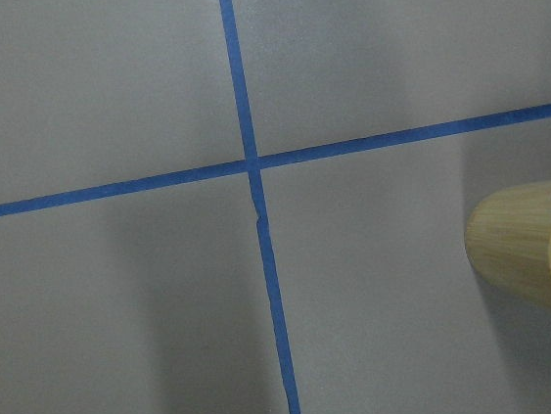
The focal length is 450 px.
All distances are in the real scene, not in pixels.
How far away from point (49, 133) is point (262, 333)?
238mm

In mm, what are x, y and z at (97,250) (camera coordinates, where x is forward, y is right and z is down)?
(371, -145, 35)

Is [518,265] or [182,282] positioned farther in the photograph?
[182,282]

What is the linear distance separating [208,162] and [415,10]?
0.202m

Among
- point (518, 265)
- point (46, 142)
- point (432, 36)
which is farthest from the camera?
point (46, 142)

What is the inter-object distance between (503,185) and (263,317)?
0.700ft

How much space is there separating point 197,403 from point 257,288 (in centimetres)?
10.6

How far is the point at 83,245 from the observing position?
1.220 ft

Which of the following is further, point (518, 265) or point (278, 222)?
point (278, 222)

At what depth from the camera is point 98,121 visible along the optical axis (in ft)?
1.211

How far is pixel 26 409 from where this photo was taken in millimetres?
378

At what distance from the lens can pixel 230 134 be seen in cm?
36.1

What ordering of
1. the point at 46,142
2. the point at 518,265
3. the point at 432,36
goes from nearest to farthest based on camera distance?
1. the point at 518,265
2. the point at 432,36
3. the point at 46,142

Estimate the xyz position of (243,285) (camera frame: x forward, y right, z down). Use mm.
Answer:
(363, -26, 63)

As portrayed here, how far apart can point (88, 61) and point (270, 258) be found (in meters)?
0.219

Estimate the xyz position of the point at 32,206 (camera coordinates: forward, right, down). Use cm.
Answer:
(37.4, -19.9, -0.1)

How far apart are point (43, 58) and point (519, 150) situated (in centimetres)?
38.7

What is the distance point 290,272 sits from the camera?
0.361 metres

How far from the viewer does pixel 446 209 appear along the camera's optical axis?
1.149 ft

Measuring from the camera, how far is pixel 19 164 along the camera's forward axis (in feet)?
1.229

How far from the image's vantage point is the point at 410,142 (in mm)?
352

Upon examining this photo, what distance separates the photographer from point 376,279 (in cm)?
35.5
